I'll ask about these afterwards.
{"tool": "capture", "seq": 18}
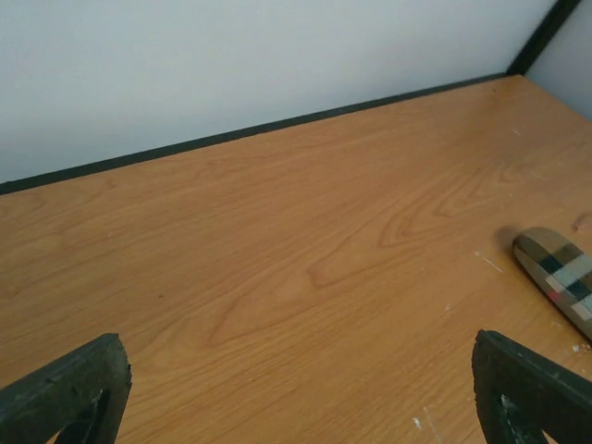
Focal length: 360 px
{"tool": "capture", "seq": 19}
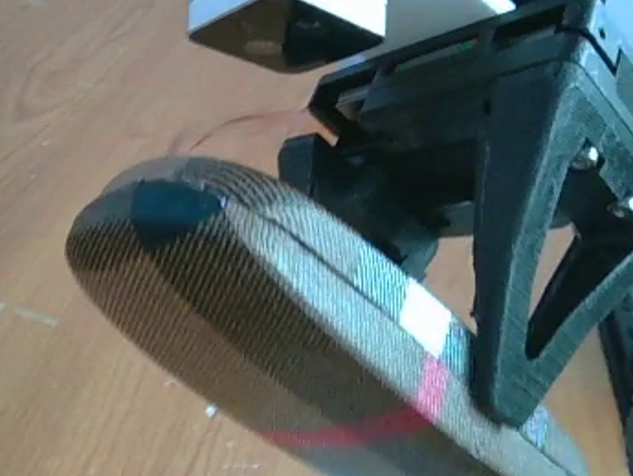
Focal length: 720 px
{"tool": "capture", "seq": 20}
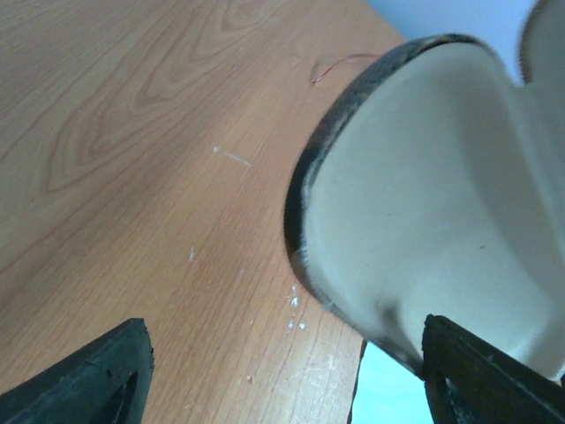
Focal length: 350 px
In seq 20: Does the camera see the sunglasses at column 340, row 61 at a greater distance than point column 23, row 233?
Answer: Yep
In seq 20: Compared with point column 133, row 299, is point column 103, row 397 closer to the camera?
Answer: Yep
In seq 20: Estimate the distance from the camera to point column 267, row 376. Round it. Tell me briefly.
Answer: Point column 267, row 376 is at a depth of 21 cm.
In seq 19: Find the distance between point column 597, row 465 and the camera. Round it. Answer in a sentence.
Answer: Along the camera's viewing axis, point column 597, row 465 is 54 cm out.
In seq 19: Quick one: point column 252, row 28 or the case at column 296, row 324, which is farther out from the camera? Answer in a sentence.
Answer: Of the case at column 296, row 324 and point column 252, row 28, the more distant from the viewpoint is point column 252, row 28.
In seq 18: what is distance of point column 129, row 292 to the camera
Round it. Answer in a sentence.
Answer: From where the picture was taken, point column 129, row 292 is about 29 cm away.
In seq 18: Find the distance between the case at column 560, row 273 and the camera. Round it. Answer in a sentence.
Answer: Looking through the camera, the case at column 560, row 273 is about 37 cm away.
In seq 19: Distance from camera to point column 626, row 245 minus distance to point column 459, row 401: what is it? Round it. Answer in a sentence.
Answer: The difference in camera distance, point column 626, row 245 minus point column 459, row 401, is 3 cm.
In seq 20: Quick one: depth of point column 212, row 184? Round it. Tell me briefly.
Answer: The depth of point column 212, row 184 is 25 cm.
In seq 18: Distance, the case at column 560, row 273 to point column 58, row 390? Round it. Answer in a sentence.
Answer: The 3D distance between the case at column 560, row 273 and point column 58, row 390 comes to 44 cm.
